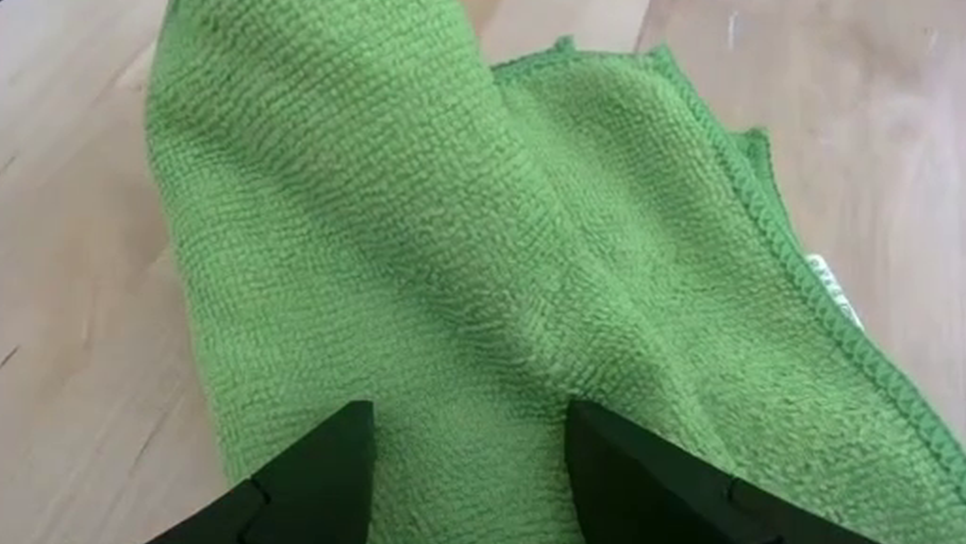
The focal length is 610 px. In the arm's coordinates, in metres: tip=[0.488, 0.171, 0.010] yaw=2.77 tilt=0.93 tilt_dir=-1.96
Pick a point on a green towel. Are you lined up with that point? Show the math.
Green towel: pixel (465, 316)
Spot straight below the gripper: (479, 427)
Offset right in the image ≈ -0.003 m
Offset up in the image ≈ 0.019 m
Image right, in the arm's axes = (cos(yaw), sin(yaw)) = (cos(2.77), sin(2.77)) = (-0.932, 0.363)
Image up, in the arm's axes = (-sin(yaw), cos(yaw)) = (-0.363, -0.932)
Move = offset right · image right + offset up · image up = -0.003 · (-0.932, 0.363) + 0.019 · (-0.363, -0.932) = (-0.004, -0.019) m
New position = tip + move = (0.488, 0.171) + (-0.004, -0.019) = (0.484, 0.152) m
Length of the move = √((-0.004)² + (-0.019)²) = 0.019 m
Lined up (within 0.02 m)? 0.019 < 0.02, so yes
